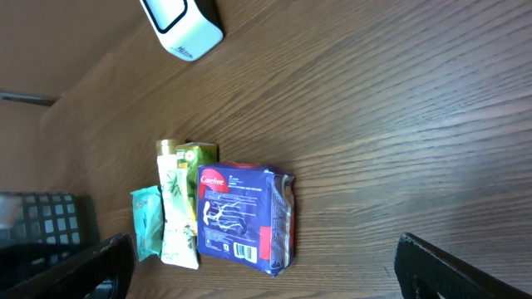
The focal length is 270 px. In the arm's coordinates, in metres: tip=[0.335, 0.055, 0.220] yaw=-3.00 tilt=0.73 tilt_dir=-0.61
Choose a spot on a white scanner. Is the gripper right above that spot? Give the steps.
White scanner: at (184, 19)
Spot straight below the gripper: (382, 188)
Gap right in the picture ≈ -0.252 m
Gap up in the picture ≈ 0.232 m
Picture right, in the arm's axes = (cos(yaw), sin(yaw)) = (cos(-3.00), sin(-3.00)) = (-0.990, -0.141)
Picture up, in the arm's axes = (-sin(yaw), cos(yaw)) = (0.141, -0.990)
Move = gap right · picture right + gap up · picture up = -0.252 · (-0.990, -0.141) + 0.232 · (0.141, -0.990) = (0.282, -0.194) m
Goal = tip + move = (0.335, 0.055) + (0.282, -0.194) = (0.617, -0.139) m
Distance to move = √(0.282² + (-0.194)²) = 0.342 m
Lined up (within 0.02 m)? 0.342 ≥ 0.02, so no
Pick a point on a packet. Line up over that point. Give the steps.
Packet: at (244, 190)
Spot straight below the gripper: (382, 188)
Gap right in the picture ≈ -0.140 m
Gap up in the picture ≈ -0.005 m
Picture right, in the arm's axes = (cos(yaw), sin(yaw)) = (cos(-3.00), sin(-3.00)) = (-0.990, -0.141)
Picture up, in the arm's axes = (-sin(yaw), cos(yaw)) = (0.141, -0.990)
Move = gap right · picture right + gap up · picture up = -0.140 · (-0.990, -0.141) + (-0.005) · (0.141, -0.990) = (0.138, 0.025) m
Goal = tip + move = (0.335, 0.055) + (0.138, 0.025) = (0.473, 0.080) m
Distance to move = √(0.138² + 0.025²) = 0.140 m
Already lined up (within 0.02 m)? 0.140 ≥ 0.02, so no
